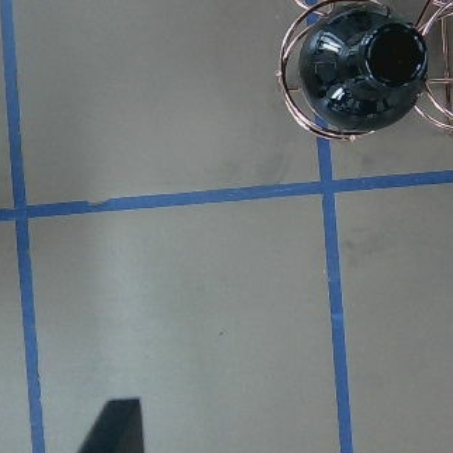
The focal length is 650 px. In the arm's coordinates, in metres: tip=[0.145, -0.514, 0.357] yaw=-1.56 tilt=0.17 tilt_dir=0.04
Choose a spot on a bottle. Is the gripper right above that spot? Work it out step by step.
Bottle: pixel (362, 59)
Where the gripper would land: (308, 268)
Error right in the picture ≈ 0.020 m
Error up in the picture ≈ 0.108 m
Picture right, in the arm's axes = (cos(yaw), sin(yaw)) = (cos(-1.56), sin(-1.56)) = (0.011, -1.000)
Picture up, in the arm's axes = (-sin(yaw), cos(yaw)) = (1.000, 0.011)
Move = error right * picture right + error up * picture up = 0.020 * (0.011, -1.000) + 0.108 * (1.000, 0.011) = (0.108, -0.019) m
Target = tip + move = (0.145, -0.514) + (0.108, -0.019) = (0.253, -0.533) m
Distance to move = sqrt(0.108^2 + (-0.019)^2) = 0.110 m
Lined up (within 0.02 m)? 0.110 >= 0.02, so no
